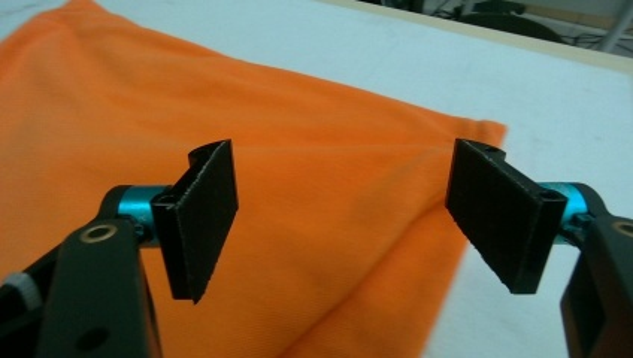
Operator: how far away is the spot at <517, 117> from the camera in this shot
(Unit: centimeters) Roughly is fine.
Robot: Roughly 24 cm from the viewpoint.
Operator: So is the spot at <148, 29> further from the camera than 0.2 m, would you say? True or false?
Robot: True
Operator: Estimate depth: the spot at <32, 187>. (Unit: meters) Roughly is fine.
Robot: 0.19 m.
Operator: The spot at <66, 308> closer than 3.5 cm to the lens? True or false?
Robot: False
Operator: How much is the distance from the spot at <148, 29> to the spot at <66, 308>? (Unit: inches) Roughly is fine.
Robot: Approximately 14 in.
